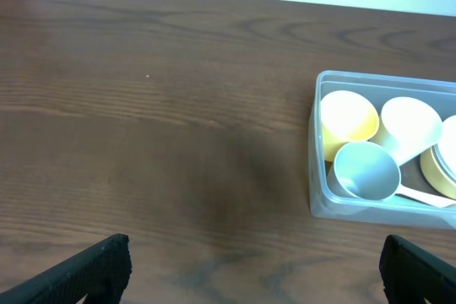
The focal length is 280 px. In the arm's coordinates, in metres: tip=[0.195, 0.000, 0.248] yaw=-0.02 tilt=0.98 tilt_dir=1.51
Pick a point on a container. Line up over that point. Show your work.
Container: at (455, 98)
Going straight down, the gripper lands at: (235, 292)
Error right in the picture ≈ 0.298 m
Error up in the picture ≈ 0.241 m
Picture right, in the arm's axes = (cos(yaw), sin(yaw)) = (cos(-0.02), sin(-0.02)) = (1.000, -0.020)
Picture up, in the arm's axes = (-sin(yaw), cos(yaw)) = (0.020, 1.000)
Move = error right · picture right + error up · picture up = 0.298 · (1.000, -0.020) + 0.241 · (0.020, 1.000) = (0.303, 0.235) m
New position = tip + move = (0.195, 0.000) + (0.303, 0.235) = (0.498, 0.235) m
Length of the move = √(0.303² + 0.235²) = 0.383 m
Lined up to begin with (within 0.02 m)? 0.383 ≥ 0.02, so no
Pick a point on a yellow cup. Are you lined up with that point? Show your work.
Yellow cup: at (350, 117)
Going straight down, the gripper lands at: (235, 292)
Error right in the picture ≈ 0.141 m
Error up in the picture ≈ 0.203 m
Picture right, in the arm's axes = (cos(yaw), sin(yaw)) = (cos(-0.02), sin(-0.02)) = (1.000, -0.020)
Picture up, in the arm's axes = (-sin(yaw), cos(yaw)) = (0.020, 1.000)
Move = error right · picture right + error up · picture up = 0.141 · (1.000, -0.020) + 0.203 · (0.020, 1.000) = (0.145, 0.200) m
New position = tip + move = (0.195, 0.000) + (0.145, 0.200) = (0.340, 0.200) m
Length of the move = √(0.145² + 0.200²) = 0.247 m
Lined up (within 0.02 m)? 0.247 ≥ 0.02, so no
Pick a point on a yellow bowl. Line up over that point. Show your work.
Yellow bowl: at (440, 181)
Going straight down, the gripper lands at: (235, 292)
Error right in the picture ≈ 0.268 m
Error up in the picture ≈ 0.132 m
Picture right, in the arm's axes = (cos(yaw), sin(yaw)) = (cos(-0.02), sin(-0.02)) = (1.000, -0.020)
Picture up, in the arm's axes = (-sin(yaw), cos(yaw)) = (0.020, 1.000)
Move = error right · picture right + error up · picture up = 0.268 · (1.000, -0.020) + 0.132 · (0.020, 1.000) = (0.271, 0.127) m
New position = tip + move = (0.195, 0.000) + (0.271, 0.127) = (0.466, 0.127) m
Length of the move = √(0.271² + 0.127²) = 0.299 m
Lined up to begin with (within 0.02 m)? 0.299 ≥ 0.02, so no
